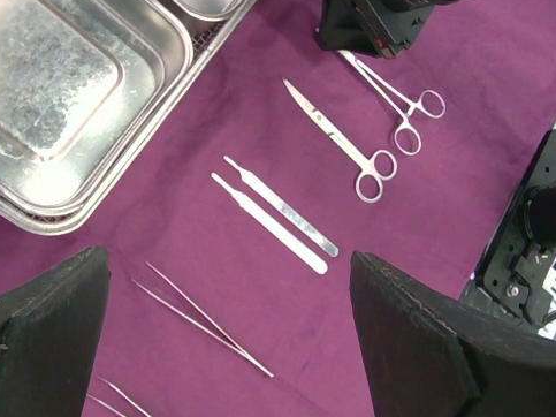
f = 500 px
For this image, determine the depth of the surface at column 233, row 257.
38.1 cm
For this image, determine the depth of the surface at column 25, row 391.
8.7 cm
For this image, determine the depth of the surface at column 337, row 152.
43.3 cm
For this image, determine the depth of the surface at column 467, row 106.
50.4 cm
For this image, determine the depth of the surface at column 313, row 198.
41.8 cm
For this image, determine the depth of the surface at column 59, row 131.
32.9 cm
